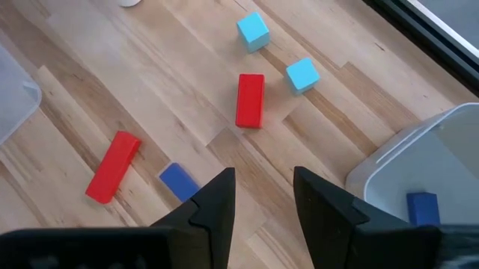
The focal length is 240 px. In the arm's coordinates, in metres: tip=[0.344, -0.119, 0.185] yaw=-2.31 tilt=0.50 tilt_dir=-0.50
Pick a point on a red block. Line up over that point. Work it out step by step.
Red block: at (103, 185)
Going straight down, the gripper lands at: (273, 170)
Offset right in the image ~ -0.212 m
Offset up in the image ~ -0.020 m
Image right, in the arm's axes = (cos(yaw), sin(yaw)) = (cos(-2.31), sin(-2.31)) = (-0.674, -0.739)
Image up, in the arm's axes = (-sin(yaw), cos(yaw)) = (0.739, -0.674)
Move = offset right * image right + offset up * image up = -0.212 * (-0.674, -0.739) + (-0.020) * (0.739, -0.674) = (0.128, 0.170) m
Goal = tip + move = (0.344, -0.119) + (0.128, 0.170) = (0.472, 0.051) m
Distance to move = sqrt(0.128**2 + 0.170**2) = 0.213 m
Lined up already (within 0.02 m)? 0.213 >= 0.02, so no
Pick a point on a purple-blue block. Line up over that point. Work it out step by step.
Purple-blue block: at (175, 176)
Going straight down, the gripper lands at: (273, 170)
Offset right in the image ~ -0.120 m
Offset up in the image ~ -0.008 m
Image right, in the arm's axes = (cos(yaw), sin(yaw)) = (cos(-2.31), sin(-2.31)) = (-0.674, -0.739)
Image up, in the arm's axes = (-sin(yaw), cos(yaw)) = (0.739, -0.674)
Move = offset right * image right + offset up * image up = -0.120 * (-0.674, -0.739) + (-0.008) * (0.739, -0.674) = (0.075, 0.094) m
Goal = tip + move = (0.344, -0.119) + (0.075, 0.094) = (0.419, -0.025) m
Distance to move = sqrt(0.075**2 + 0.094**2) = 0.120 m
Lined up already (within 0.02 m)? 0.120 >= 0.02, so no
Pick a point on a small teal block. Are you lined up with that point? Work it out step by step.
Small teal block: at (253, 31)
Going straight down, the gripper lands at: (273, 170)
Offset right in the image ~ -0.021 m
Offset up in the image ~ 0.165 m
Image right, in the arm's axes = (cos(yaw), sin(yaw)) = (cos(-2.31), sin(-2.31)) = (-0.674, -0.739)
Image up, in the arm's axes = (-sin(yaw), cos(yaw)) = (0.739, -0.674)
Move = offset right * image right + offset up * image up = -0.021 * (-0.674, -0.739) + 0.165 * (0.739, -0.674) = (0.136, -0.096) m
Goal = tip + move = (0.344, -0.119) + (0.136, -0.096) = (0.480, -0.215) m
Distance to move = sqrt(0.136**2 + (-0.096)**2) = 0.166 m
Lined up (within 0.02 m)? 0.166 >= 0.02, so no
